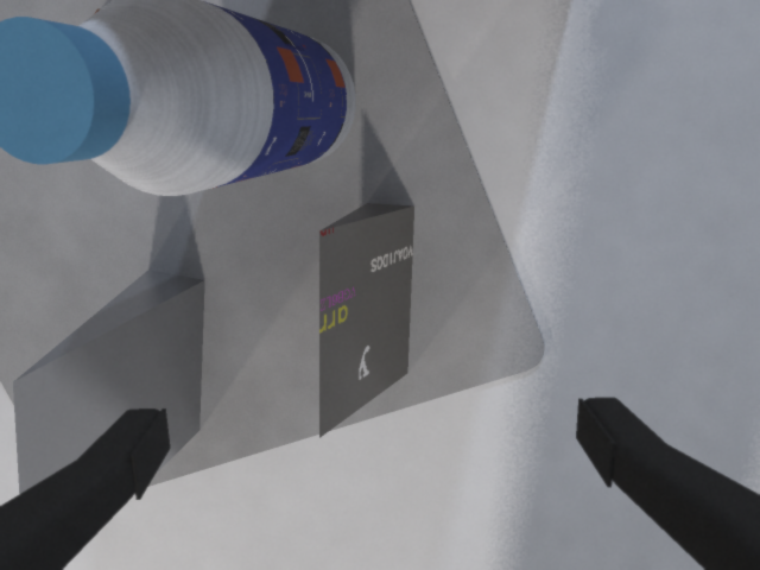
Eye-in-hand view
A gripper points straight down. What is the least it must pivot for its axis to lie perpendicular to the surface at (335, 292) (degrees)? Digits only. 73
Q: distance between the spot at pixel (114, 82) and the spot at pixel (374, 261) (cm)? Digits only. 14
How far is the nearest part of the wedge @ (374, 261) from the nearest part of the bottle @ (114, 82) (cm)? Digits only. 3
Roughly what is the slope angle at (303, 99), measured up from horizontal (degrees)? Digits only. 90
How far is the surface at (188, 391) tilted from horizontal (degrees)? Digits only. 90
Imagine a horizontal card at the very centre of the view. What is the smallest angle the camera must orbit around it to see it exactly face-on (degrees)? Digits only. 20
